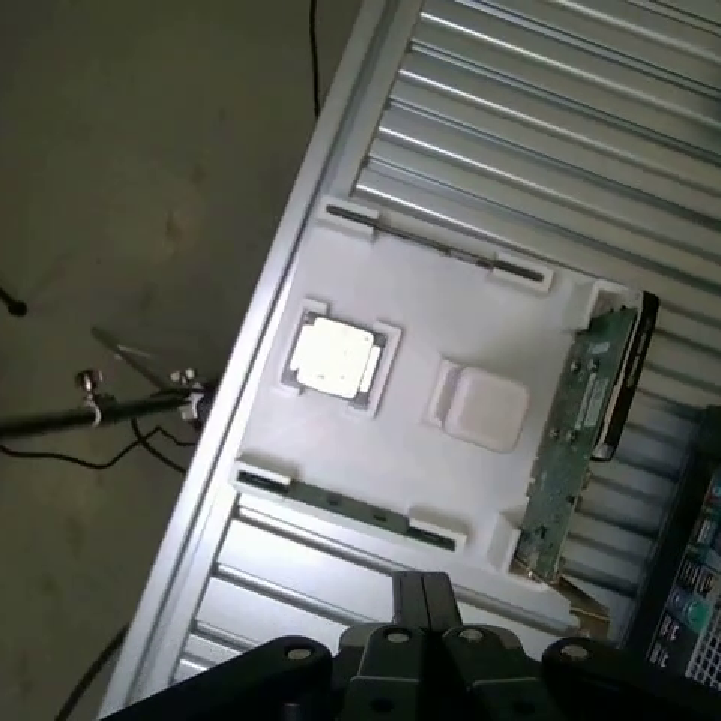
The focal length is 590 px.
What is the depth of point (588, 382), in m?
0.321
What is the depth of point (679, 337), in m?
0.379
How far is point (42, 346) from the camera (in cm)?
124.8
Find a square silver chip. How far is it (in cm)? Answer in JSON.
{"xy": [335, 356], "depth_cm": 35.7}
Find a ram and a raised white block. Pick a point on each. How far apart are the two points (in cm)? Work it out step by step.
Ram: at (416, 239), depth ≈ 35.2 cm
Raised white block: at (481, 406), depth ≈ 22.7 cm
Offset in the image plane ≈ 9.3 cm
Depth offset = 35.2 − 22.7 = 12.5 cm
Distance = √(offset in the image plane² + depth offset²) = √(9.3² + 12.5²) = 15.6 cm
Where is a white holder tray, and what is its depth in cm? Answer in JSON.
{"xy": [394, 451], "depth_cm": 36.8}
